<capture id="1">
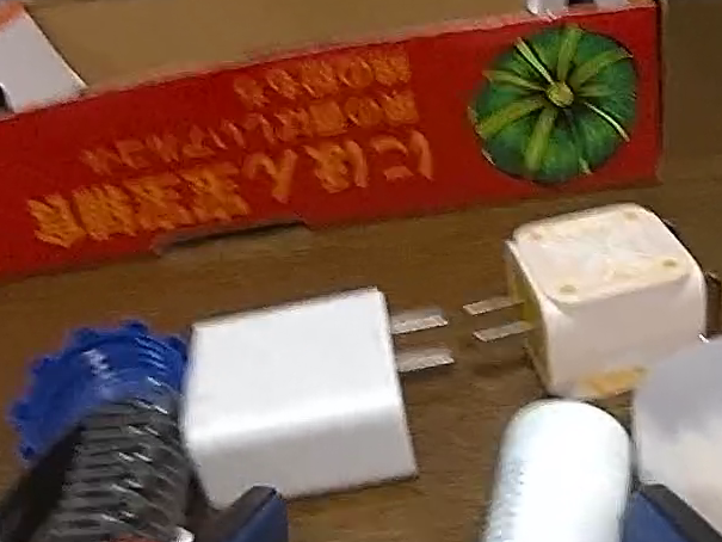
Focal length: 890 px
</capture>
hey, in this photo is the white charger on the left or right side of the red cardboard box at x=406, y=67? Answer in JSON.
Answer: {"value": "left"}
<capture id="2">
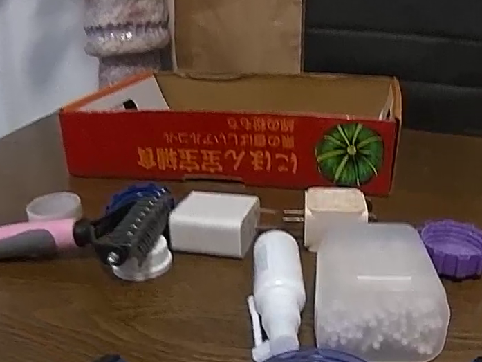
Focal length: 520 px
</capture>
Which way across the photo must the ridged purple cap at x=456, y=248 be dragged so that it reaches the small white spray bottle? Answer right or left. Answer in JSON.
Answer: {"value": "left"}
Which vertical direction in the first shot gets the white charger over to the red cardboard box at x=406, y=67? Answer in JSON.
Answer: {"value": "up"}
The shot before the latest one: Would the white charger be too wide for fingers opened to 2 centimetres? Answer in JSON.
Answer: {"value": true}
